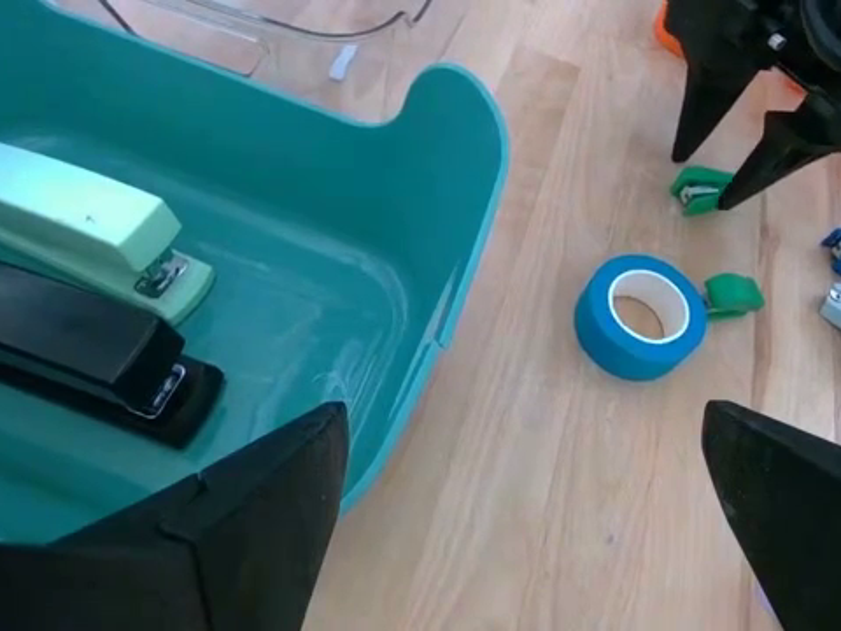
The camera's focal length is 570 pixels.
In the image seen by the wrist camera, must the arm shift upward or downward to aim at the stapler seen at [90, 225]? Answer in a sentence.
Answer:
To aim directly at the stapler seen at [90, 225], the end effector must shift, in its own camera frame, up.
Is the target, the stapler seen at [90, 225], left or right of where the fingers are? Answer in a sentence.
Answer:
The stapler seen at [90, 225] lies to the gripper's left.
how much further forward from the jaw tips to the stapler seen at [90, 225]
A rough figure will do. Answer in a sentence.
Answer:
Along where the gripper points, the separation between its tips and the stapler seen at [90, 225] is 116 mm.
